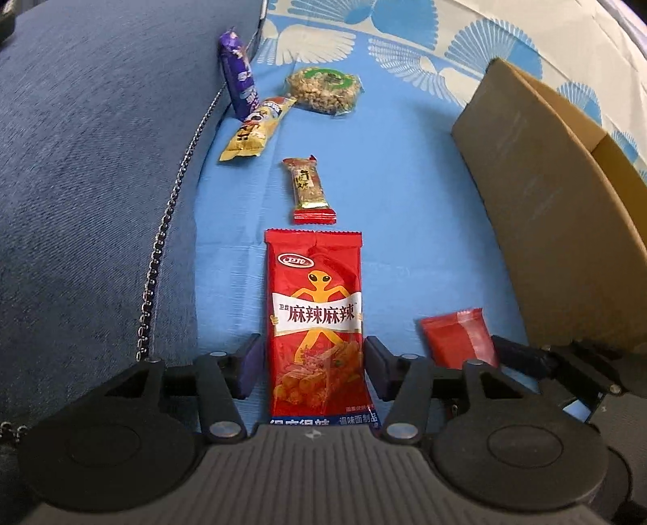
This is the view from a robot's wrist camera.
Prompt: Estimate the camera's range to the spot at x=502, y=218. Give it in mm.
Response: 258 millimetres

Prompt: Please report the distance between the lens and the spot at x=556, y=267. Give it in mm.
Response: 186 millimetres

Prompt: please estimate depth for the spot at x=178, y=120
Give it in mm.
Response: 159 millimetres

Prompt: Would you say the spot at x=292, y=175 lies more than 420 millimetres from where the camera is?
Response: no

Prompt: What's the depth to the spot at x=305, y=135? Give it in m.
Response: 0.283 metres

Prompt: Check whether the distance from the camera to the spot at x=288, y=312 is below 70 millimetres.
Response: no

